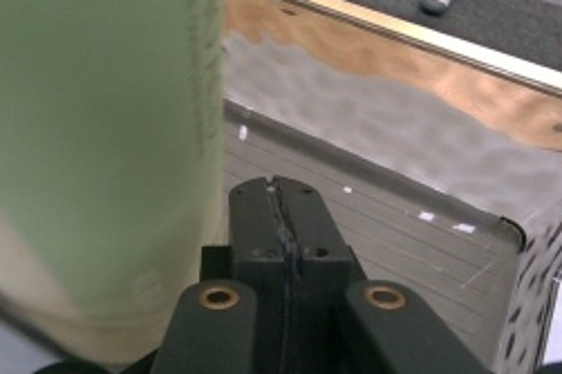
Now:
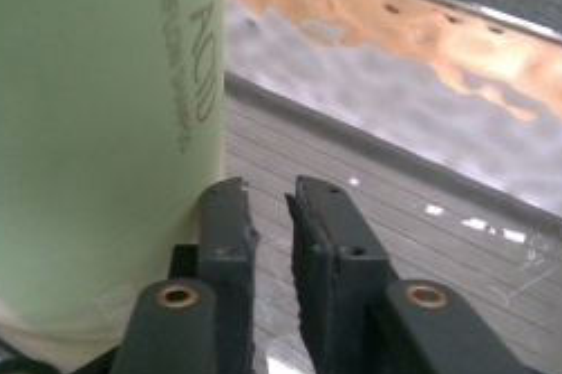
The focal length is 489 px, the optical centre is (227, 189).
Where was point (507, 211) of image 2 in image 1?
[448, 210]
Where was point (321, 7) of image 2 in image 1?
[278, 30]
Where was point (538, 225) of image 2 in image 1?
[475, 222]
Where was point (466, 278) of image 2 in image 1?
[410, 269]
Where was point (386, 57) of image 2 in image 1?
[335, 75]
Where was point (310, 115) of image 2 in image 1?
[275, 126]
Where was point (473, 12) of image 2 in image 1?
[402, 38]
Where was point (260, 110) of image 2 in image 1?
[231, 123]
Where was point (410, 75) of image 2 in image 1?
[357, 91]
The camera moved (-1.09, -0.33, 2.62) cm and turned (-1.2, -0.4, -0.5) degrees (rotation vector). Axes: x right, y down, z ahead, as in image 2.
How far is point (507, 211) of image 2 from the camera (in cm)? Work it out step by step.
Match in image 1: (448, 210)
Lens distortion: small
Corrected for the turn = (448, 210) rotated by (1.2, 0.4, 0.5) degrees = (452, 202)
Shift in x = 452 - 507 = -55 px
Pixels from centre = 452 - 227 = 225 px
Depth = (focal length * move right - pixels from centre * move ahead) / shift = (489 * (-1.09) - 225 * 2.62) / (-55) = (-533.01 - 589.5) / (-55) = -1122.51 / (-55) = 20.4 cm
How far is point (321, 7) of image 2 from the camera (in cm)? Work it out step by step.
Match in image 1: (278, 30)
Lens distortion: small
Corrected for the turn = (278, 30) rotated by (1.2, 0.4, 0.5) degrees = (283, 19)
Shift in x = 283 - 321 = -38 px
Pixels from centre = 283 - 227 = 56 px
Depth = (focal length * move right - pixels from centre * move ahead) / shift = (489 * (-1.09) - 56 * 2.62) / (-38) = (-533.01 - 146.72) / (-38) = -679.73 / (-38) = 17.9 cm
